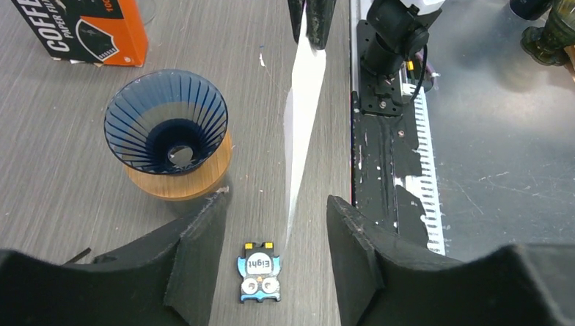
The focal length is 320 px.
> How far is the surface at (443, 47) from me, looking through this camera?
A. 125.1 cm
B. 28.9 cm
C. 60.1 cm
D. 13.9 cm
C
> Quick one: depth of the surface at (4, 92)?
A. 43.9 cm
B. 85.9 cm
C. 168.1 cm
A
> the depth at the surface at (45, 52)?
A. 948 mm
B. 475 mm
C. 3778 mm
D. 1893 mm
B
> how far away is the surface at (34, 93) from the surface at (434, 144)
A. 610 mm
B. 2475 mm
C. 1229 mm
A
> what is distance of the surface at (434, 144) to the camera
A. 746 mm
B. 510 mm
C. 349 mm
B
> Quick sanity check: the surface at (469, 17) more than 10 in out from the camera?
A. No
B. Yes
B
